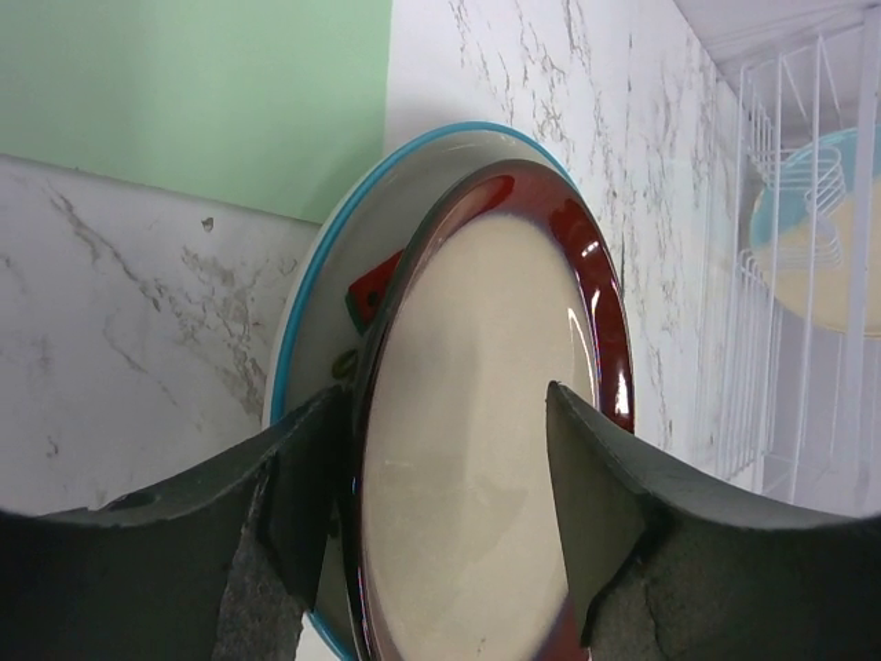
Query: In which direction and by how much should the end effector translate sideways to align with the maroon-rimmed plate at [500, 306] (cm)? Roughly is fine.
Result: right by 2
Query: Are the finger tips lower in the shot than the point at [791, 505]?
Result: no
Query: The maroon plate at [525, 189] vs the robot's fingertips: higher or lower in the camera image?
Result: higher
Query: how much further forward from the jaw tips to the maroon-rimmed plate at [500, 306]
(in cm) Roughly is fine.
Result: 5
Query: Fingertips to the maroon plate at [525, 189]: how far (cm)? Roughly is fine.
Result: 9
